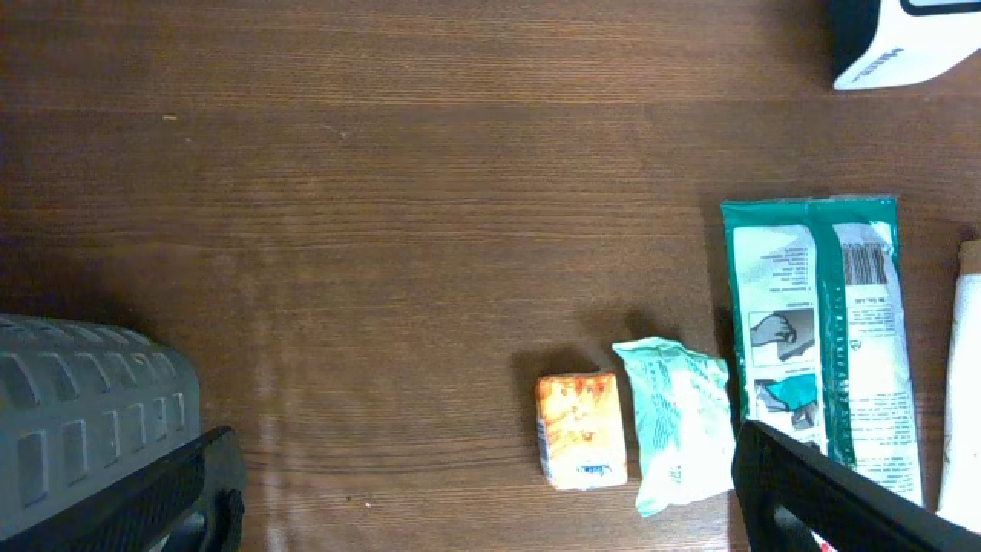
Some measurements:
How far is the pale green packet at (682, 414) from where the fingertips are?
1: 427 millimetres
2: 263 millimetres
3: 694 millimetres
2

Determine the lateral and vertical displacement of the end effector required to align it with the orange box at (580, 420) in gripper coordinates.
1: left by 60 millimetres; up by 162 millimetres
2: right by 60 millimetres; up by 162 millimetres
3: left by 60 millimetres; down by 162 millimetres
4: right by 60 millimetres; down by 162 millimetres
4

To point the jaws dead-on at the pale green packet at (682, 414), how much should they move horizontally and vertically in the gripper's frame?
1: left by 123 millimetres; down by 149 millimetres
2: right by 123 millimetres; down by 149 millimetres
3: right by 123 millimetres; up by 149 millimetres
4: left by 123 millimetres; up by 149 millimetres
2

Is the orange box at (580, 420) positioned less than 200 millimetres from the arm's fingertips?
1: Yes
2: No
2

